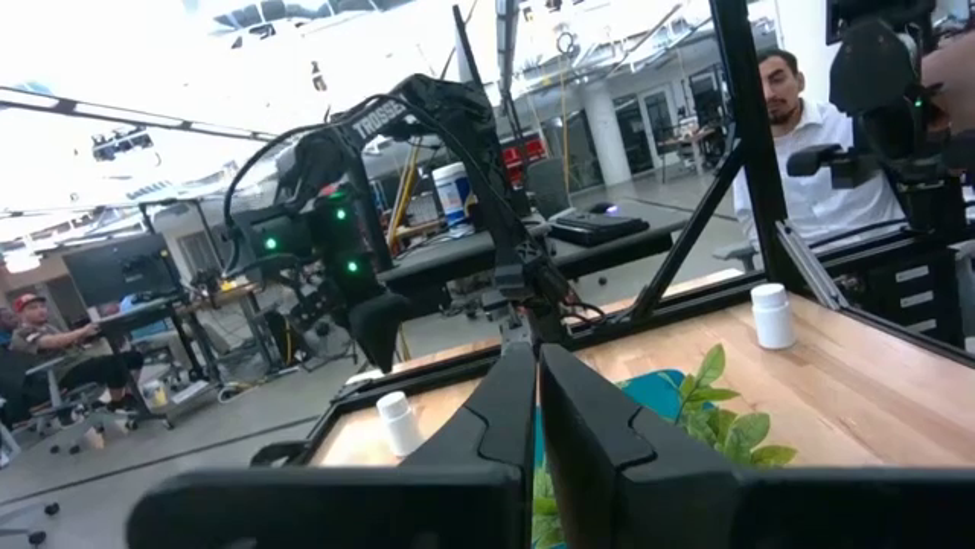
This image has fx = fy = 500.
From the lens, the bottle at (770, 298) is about 0.61 meters away.
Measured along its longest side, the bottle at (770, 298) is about 0.08 meters.
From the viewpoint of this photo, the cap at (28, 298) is 3.52 meters away.
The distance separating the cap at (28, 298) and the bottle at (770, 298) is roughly 4.70 meters.
